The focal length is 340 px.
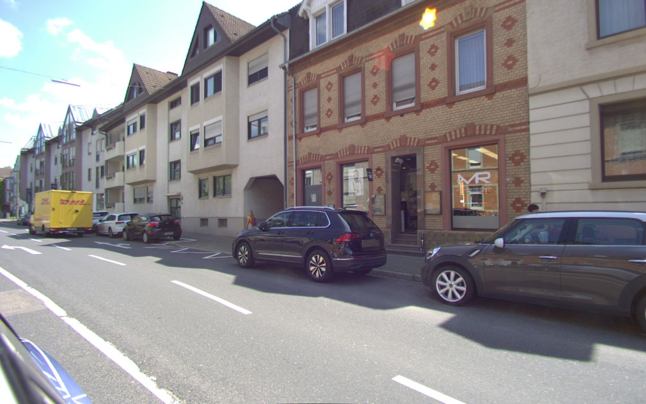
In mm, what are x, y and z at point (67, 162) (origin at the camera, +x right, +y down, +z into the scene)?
(-30336, -4575, 40629)

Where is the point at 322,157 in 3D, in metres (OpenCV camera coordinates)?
(0.19, -1.70, 13.60)

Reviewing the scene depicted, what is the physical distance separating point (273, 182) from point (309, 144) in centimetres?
395

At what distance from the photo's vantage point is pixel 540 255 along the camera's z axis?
485 cm

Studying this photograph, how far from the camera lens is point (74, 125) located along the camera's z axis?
128 feet

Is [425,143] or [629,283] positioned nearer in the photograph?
[629,283]

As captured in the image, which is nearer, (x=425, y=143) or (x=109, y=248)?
(x=425, y=143)

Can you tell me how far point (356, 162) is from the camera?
12.4m

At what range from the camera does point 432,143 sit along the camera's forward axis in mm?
10497

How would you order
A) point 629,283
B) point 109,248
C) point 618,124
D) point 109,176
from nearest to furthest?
point 629,283 < point 618,124 < point 109,248 < point 109,176

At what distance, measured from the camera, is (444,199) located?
33.3 ft

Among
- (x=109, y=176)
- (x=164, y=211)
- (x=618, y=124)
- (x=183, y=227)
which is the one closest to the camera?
(x=618, y=124)

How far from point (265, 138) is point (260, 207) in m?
3.72

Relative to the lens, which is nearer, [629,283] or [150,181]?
[629,283]

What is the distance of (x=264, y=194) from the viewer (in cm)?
1857

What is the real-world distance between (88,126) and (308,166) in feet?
116

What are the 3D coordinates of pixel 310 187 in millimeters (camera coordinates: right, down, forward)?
(-365, -608, 15116)

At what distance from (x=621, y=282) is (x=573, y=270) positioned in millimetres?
478

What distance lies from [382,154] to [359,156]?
3.23ft

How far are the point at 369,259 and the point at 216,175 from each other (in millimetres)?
14029

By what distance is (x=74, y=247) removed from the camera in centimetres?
1647

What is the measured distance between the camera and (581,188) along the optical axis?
791 centimetres

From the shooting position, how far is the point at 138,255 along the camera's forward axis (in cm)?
1361
